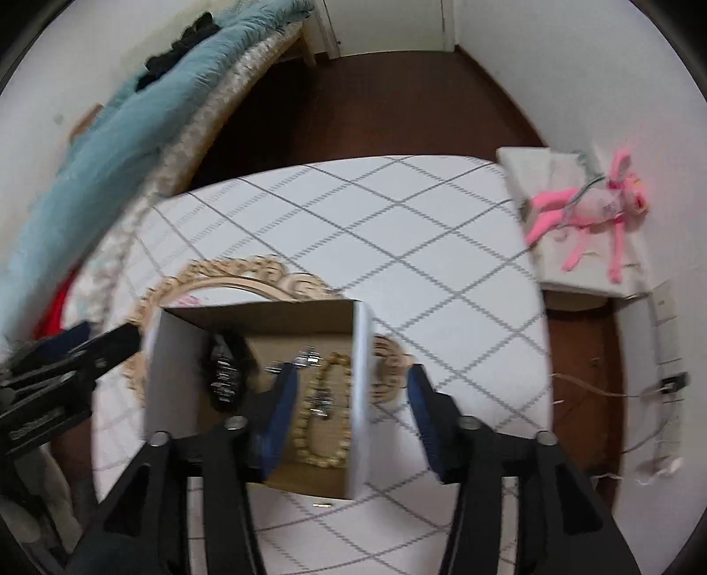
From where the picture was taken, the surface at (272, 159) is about 101.8 centimetres away.
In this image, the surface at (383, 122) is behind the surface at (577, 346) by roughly 45.0 centimetres.
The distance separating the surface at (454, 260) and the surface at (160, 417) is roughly 29.7 centimetres.
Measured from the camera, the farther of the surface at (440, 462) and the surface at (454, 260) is the surface at (454, 260).
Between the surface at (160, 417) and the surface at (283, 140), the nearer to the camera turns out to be the surface at (160, 417).
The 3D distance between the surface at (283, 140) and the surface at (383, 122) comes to 45.5 centimetres.
